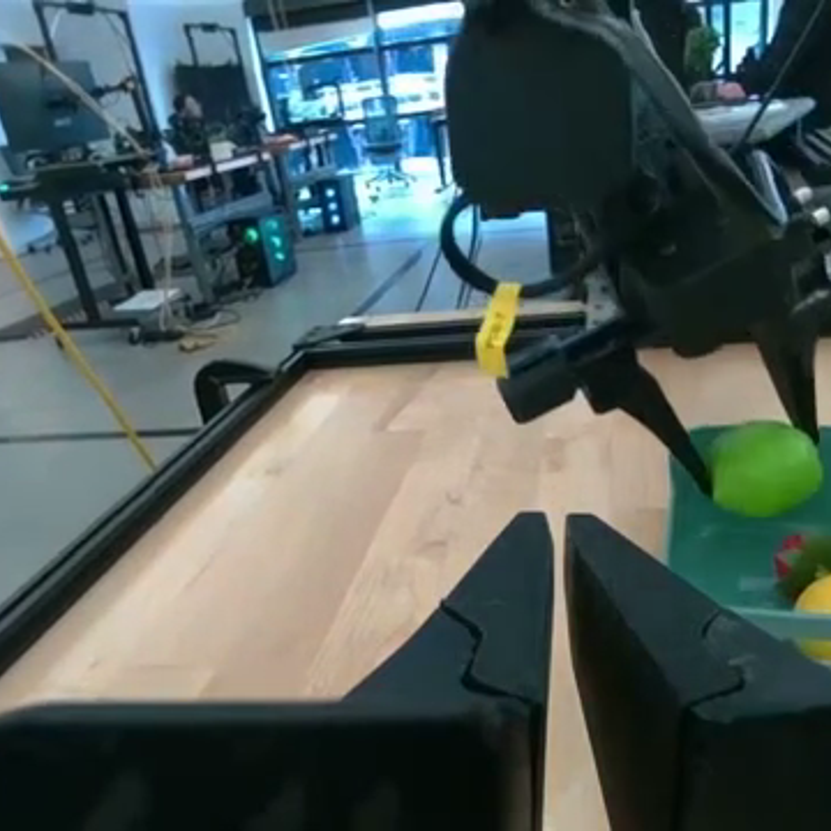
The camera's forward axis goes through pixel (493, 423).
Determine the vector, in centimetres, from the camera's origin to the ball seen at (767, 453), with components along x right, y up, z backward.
11.9, -1.4, -32.4

